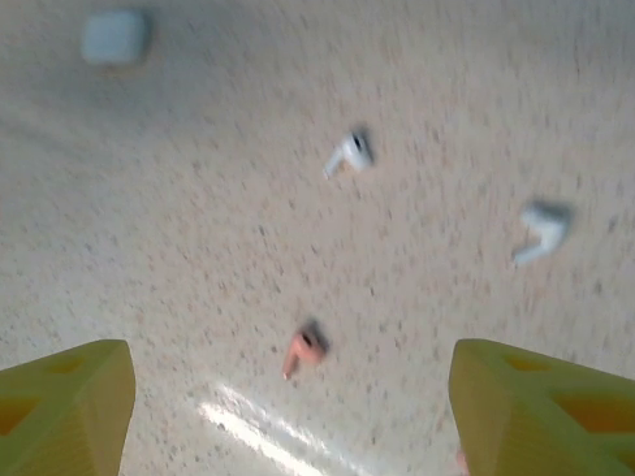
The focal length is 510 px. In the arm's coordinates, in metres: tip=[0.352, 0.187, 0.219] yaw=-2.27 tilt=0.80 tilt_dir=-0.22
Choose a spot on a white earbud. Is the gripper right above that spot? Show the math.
White earbud: at (350, 154)
Going straight down, the gripper lands at: (453, 319)
Offset right in the image ≈ -0.049 m
Offset up in the image ≈ 0.094 m
Image right, in the arm's axes = (cos(yaw), sin(yaw)) = (cos(-2.27), sin(-2.27)) = (-0.644, -0.765)
Image up, in the arm's axes = (-sin(yaw), cos(yaw)) = (0.765, -0.644)
Move = offset right × image right + offset up × image up = -0.049 × (-0.644, -0.765) + 0.094 × (0.765, -0.644) = (0.103, -0.023) m
Target = tip + move = (0.352, 0.187) + (0.103, -0.023) = (0.455, 0.164) m
Length of the move = √(0.103² + (-0.023)²) = 0.106 m
Lined up (within 0.02 m)? 0.106 ≥ 0.02, so no
